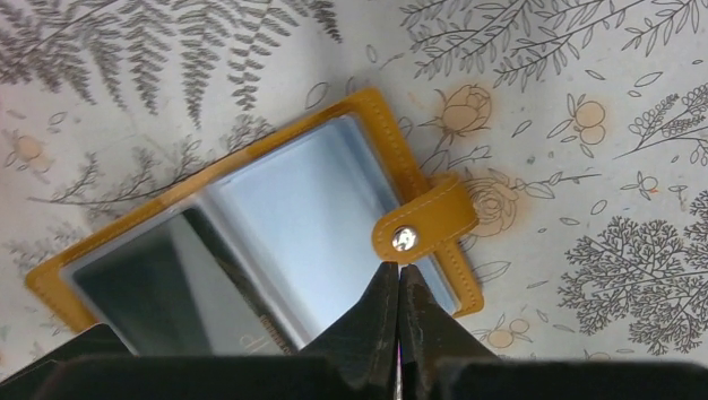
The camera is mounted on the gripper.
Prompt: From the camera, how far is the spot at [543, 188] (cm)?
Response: 18.3

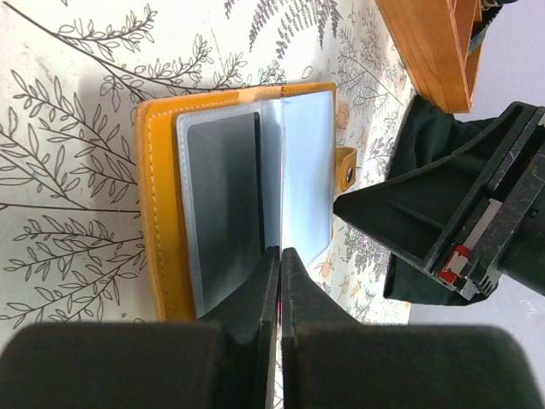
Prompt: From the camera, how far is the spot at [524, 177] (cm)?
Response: 16.8

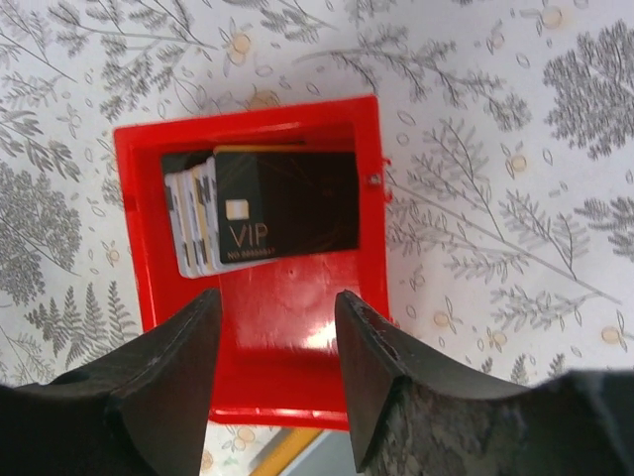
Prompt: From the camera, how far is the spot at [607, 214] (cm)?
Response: 23.6

